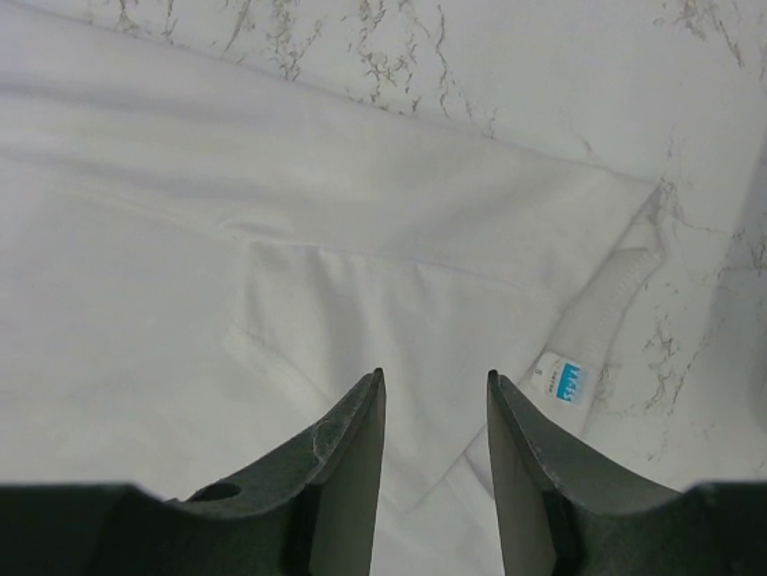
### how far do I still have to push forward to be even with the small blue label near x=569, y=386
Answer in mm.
86 mm

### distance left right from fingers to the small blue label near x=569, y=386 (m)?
0.075 m to the right

